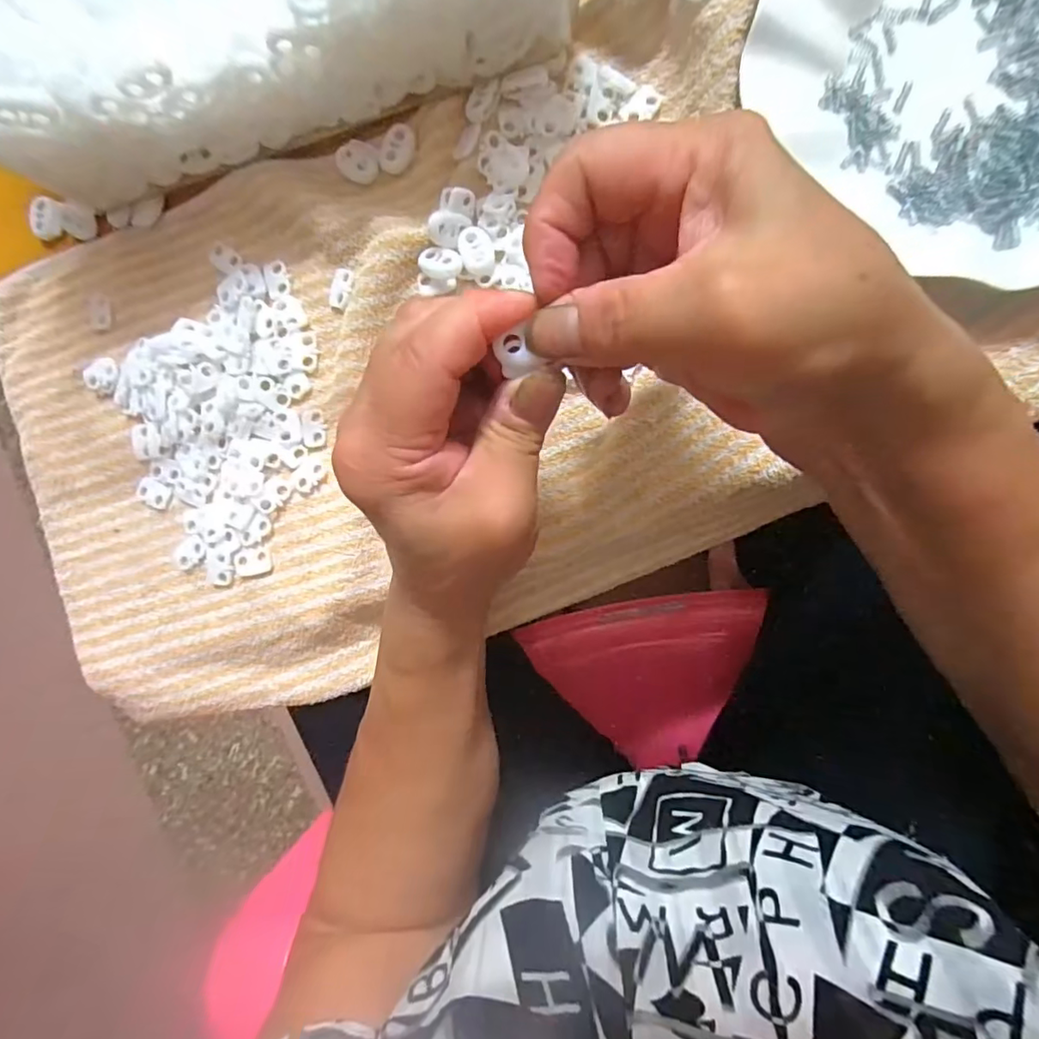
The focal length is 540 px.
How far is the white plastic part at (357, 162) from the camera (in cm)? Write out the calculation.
Edge pixels: (356, 139), (356, 184)
Physical size ≈ 2.2 cm
Size in pixels = 184 − 139 = 45 px
Depth = focal length × physical size / size in pixels = 540 × 2.2 / 45 = 26.4 cm
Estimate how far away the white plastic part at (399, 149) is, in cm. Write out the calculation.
Edge pixels: (397, 123), (397, 175)
Physical size ≈ 2.5 cm
Size in pixels = 175 − 123 = 52 px
Depth = focal length × physical size / size in pixels = 540 × 2.5 / 52 = 26.0 cm
